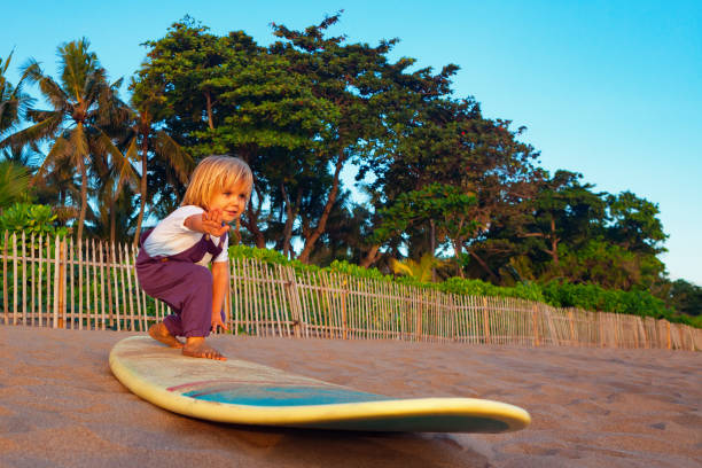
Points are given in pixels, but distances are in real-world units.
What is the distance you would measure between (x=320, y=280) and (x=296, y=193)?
17.2 metres

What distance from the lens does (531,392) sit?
325 centimetres

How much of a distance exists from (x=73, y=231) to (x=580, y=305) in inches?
890

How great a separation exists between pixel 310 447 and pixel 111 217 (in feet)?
85.1

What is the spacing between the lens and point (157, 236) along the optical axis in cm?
266

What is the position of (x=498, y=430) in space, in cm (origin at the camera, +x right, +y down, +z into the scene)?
(40, 53, 138)

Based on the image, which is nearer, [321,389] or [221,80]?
[321,389]

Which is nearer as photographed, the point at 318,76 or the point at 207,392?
the point at 207,392

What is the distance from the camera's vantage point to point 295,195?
2619 centimetres

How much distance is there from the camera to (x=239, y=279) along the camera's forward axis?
7.84 metres

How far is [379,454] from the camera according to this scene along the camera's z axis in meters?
1.57

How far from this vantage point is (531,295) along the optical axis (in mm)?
15031

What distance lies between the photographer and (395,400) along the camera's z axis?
1.24 meters

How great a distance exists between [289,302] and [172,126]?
1780cm

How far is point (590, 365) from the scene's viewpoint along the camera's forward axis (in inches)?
244

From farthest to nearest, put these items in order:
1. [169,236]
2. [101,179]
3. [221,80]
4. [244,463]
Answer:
[101,179], [221,80], [169,236], [244,463]

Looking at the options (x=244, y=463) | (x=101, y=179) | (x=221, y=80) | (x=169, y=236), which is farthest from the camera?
(x=101, y=179)

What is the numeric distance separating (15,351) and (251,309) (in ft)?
17.2

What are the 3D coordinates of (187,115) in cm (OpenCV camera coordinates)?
(-706, -513, 2212)

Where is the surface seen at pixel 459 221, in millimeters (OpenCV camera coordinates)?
(4054, -450, 19156)

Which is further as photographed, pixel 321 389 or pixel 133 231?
pixel 133 231

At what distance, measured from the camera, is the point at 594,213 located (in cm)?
2703

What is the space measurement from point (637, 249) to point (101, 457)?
30.9 meters
